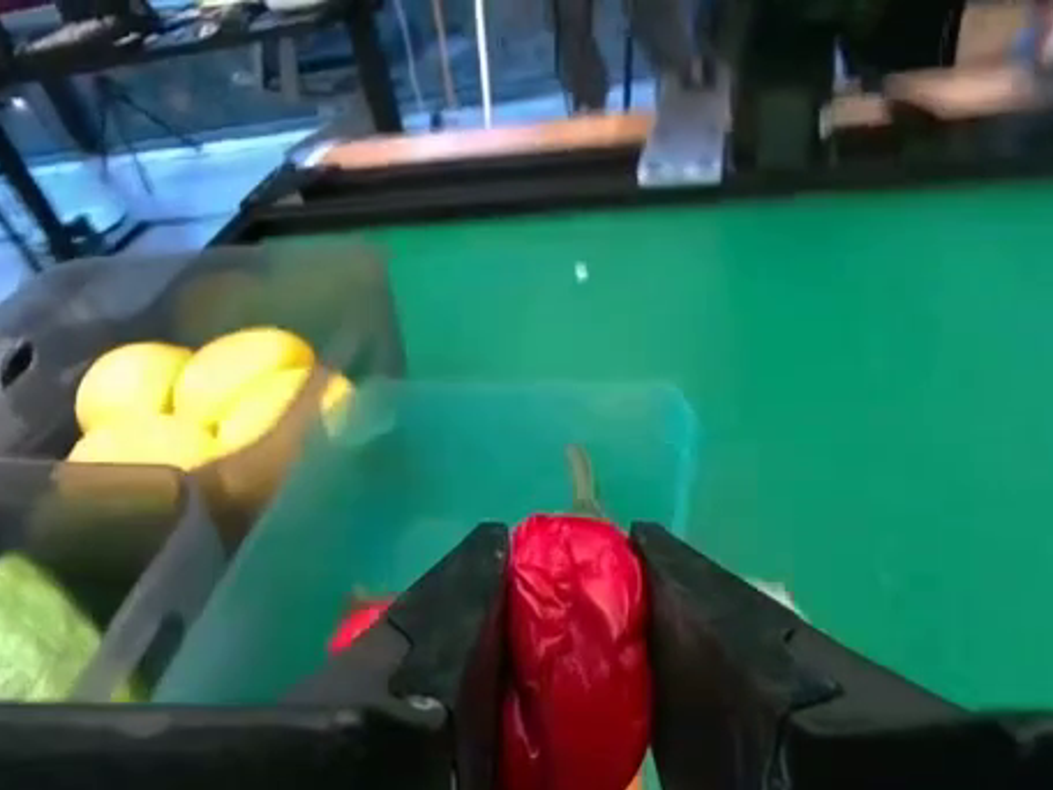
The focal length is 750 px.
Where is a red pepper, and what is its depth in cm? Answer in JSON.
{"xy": [578, 696], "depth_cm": 8.2}
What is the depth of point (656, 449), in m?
0.254
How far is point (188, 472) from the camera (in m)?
0.235
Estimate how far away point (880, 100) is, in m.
0.465
